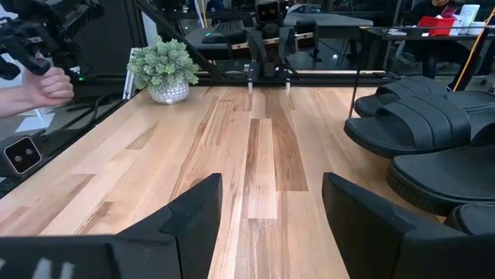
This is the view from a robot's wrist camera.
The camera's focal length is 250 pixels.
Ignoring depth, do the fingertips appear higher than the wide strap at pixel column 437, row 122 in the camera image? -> no
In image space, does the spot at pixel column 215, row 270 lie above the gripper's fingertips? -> no
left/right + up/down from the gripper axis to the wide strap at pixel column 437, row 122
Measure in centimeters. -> right 20.9 centimeters, down 2.9 centimeters
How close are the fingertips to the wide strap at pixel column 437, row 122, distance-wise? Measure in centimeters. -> 28.4 centimeters
